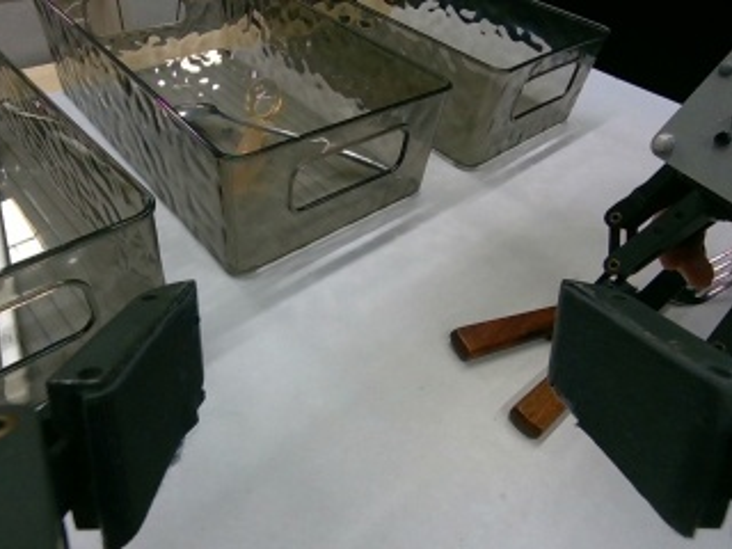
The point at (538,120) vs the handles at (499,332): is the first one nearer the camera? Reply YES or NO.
NO
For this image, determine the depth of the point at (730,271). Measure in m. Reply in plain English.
The depth is 0.329 m.
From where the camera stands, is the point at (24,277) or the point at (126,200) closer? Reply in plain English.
The point at (24,277) is closer.
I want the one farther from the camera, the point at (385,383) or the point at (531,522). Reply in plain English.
The point at (385,383) is further away.
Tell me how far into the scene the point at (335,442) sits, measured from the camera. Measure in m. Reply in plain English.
It's 0.209 m away.
